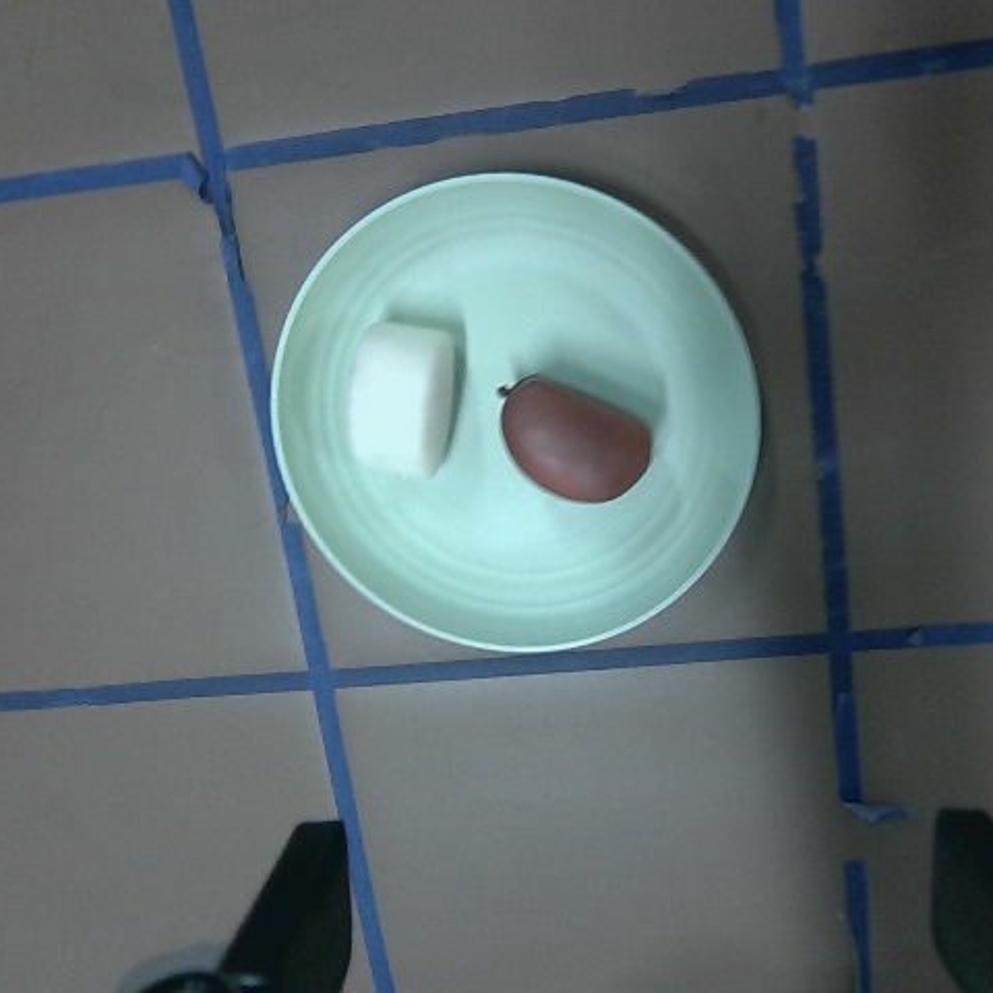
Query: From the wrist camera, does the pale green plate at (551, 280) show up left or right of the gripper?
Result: left
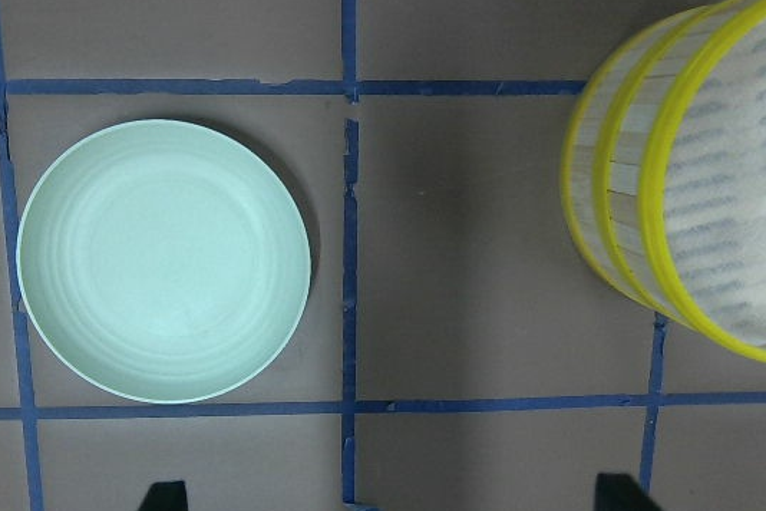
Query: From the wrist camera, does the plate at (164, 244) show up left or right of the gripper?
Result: left
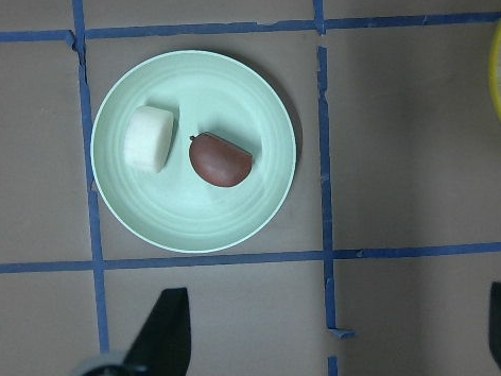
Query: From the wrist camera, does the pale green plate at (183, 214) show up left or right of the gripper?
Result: left
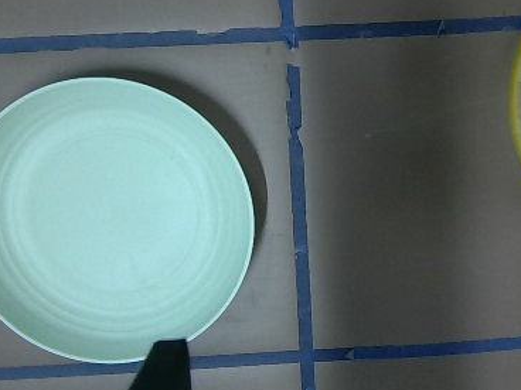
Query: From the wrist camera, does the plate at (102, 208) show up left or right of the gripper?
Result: left
